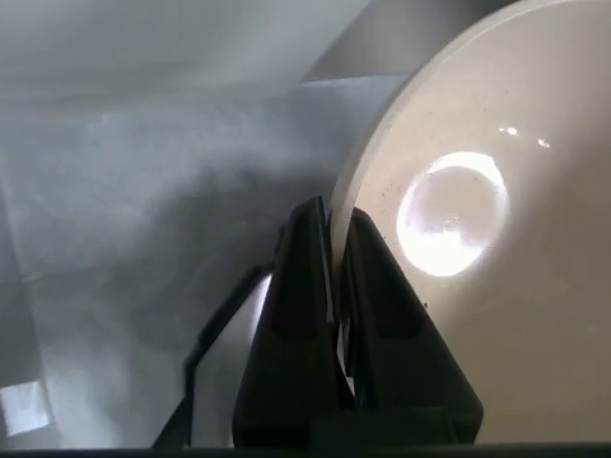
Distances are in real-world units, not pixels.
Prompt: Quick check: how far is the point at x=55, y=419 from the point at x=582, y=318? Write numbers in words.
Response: eighty-three centimetres

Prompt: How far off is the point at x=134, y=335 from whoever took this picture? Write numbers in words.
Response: seventy-one centimetres

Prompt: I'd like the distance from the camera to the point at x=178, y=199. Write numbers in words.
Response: sixty-eight centimetres

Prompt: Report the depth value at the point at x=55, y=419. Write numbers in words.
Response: seventy-one centimetres

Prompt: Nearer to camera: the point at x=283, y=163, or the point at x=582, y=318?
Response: the point at x=582, y=318

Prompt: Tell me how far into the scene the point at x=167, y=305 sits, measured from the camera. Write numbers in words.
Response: seventy-two centimetres

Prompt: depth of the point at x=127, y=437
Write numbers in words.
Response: seventy-six centimetres

